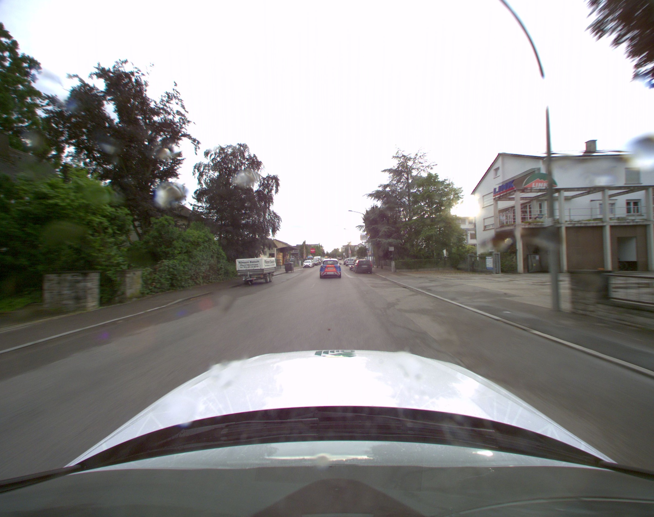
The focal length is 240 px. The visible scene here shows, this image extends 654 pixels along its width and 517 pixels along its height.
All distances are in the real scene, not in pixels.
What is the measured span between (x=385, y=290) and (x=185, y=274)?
11.3 meters

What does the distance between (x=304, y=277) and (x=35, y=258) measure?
49.2 ft

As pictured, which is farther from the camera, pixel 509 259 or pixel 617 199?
pixel 617 199

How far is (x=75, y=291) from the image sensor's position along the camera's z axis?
8592mm

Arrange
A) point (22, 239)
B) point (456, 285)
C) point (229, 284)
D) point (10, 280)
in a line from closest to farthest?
point (22, 239)
point (10, 280)
point (456, 285)
point (229, 284)

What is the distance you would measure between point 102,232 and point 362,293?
1246 cm

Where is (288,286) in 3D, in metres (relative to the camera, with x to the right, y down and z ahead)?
(-2.58, 1.72, 14.52)

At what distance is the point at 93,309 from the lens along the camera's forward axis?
28.8 ft

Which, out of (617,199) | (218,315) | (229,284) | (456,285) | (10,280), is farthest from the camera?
(617,199)

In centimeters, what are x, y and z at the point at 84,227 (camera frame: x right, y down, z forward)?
(-1045, -125, 1033)

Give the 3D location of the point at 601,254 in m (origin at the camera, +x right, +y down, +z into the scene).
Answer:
(20.85, -0.20, 18.88)

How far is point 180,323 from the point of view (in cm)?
654

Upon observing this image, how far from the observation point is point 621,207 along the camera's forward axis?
2147 centimetres

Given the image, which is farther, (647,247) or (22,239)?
(647,247)

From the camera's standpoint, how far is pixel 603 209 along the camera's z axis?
18831mm

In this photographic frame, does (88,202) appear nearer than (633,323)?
No

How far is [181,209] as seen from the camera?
20489 mm

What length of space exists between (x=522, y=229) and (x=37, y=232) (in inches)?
1061

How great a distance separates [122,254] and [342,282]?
1131 cm

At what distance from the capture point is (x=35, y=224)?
8484mm

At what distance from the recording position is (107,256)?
10.5 metres

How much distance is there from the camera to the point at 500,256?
18506mm

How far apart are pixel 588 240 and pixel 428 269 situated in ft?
38.7
